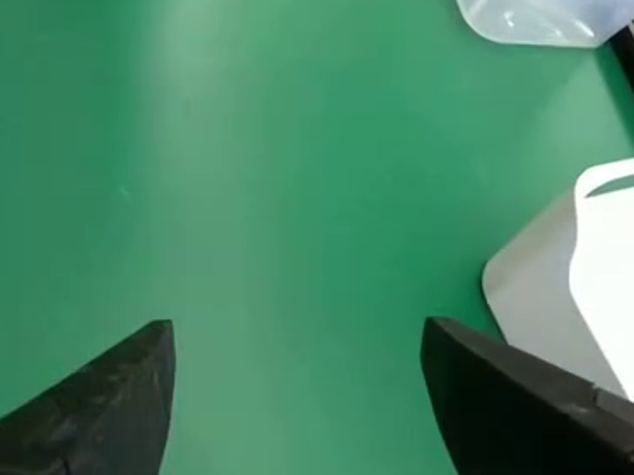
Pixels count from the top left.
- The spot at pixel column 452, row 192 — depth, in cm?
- Approximately 34cm.
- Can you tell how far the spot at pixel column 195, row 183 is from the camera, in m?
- Approximately 0.28m.
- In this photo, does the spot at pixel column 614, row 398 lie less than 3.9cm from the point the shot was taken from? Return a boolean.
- False
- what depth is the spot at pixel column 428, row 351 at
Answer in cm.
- Approximately 11cm.
